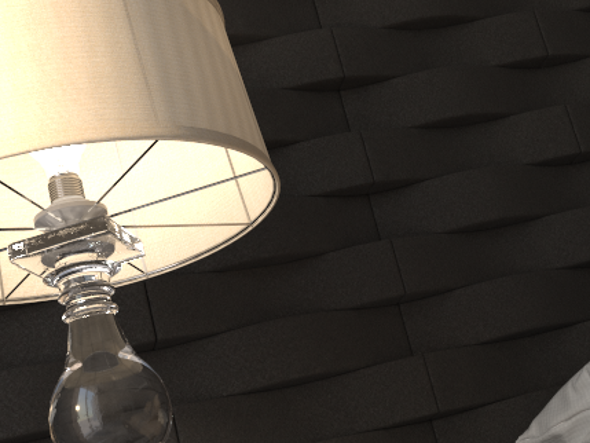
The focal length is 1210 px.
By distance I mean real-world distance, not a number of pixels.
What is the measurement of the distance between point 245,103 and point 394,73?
31.7 inches

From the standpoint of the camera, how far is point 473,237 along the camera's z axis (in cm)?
206

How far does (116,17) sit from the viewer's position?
49.8 inches

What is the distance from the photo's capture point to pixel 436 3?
2179mm

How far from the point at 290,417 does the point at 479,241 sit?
1.49 feet

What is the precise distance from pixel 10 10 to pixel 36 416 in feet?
2.37

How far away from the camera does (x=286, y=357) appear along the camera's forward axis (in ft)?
6.16

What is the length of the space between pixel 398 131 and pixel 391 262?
0.25m

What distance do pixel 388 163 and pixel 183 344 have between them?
0.46 metres

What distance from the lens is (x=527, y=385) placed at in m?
1.98

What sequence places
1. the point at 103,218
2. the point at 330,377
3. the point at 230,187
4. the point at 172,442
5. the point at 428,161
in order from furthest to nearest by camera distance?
the point at 428,161 > the point at 330,377 > the point at 172,442 > the point at 230,187 > the point at 103,218

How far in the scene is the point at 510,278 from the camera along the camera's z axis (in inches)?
78.8

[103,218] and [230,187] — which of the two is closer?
[103,218]

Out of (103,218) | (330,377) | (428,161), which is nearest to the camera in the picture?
(103,218)

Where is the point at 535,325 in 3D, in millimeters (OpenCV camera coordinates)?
(398, 173, 1978)

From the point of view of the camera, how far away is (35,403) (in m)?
1.78

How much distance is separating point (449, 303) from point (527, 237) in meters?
0.20

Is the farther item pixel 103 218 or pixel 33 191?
pixel 33 191

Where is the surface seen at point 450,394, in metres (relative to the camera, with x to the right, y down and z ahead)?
(0.25, 0.27, 1.91)

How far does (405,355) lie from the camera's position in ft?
6.44

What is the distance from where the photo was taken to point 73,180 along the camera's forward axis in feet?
4.58

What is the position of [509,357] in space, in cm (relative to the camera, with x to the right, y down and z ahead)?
(36, 23, 199)

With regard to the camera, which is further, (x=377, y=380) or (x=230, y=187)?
(x=377, y=380)
